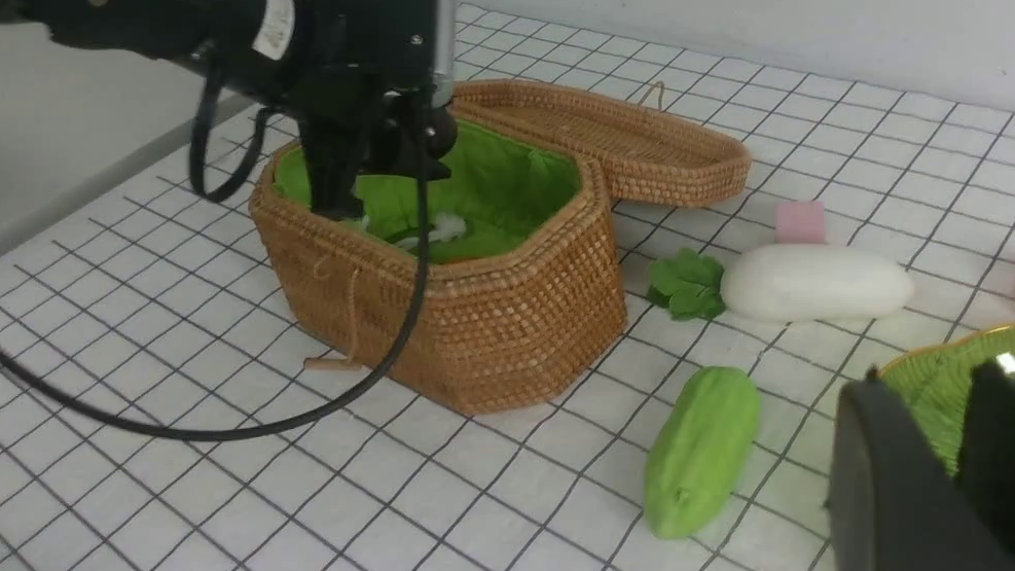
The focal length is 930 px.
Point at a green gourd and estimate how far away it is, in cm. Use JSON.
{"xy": [696, 460], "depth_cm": 52.4}
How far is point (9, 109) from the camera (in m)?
1.16
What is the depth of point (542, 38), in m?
1.10
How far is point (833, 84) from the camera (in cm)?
91.5
